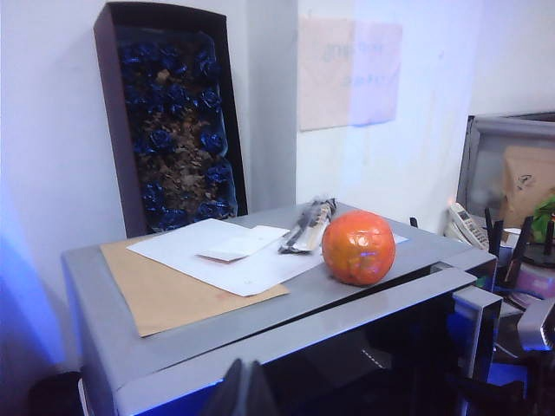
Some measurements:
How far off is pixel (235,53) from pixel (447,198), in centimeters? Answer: 72.3 cm.
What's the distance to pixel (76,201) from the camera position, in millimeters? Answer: 776 mm.
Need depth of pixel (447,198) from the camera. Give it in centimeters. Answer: 115.9 cm.
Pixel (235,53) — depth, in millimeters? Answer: 885 mm.
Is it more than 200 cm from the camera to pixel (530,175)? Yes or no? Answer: No.
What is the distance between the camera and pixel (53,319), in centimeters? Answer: 81.0 cm.
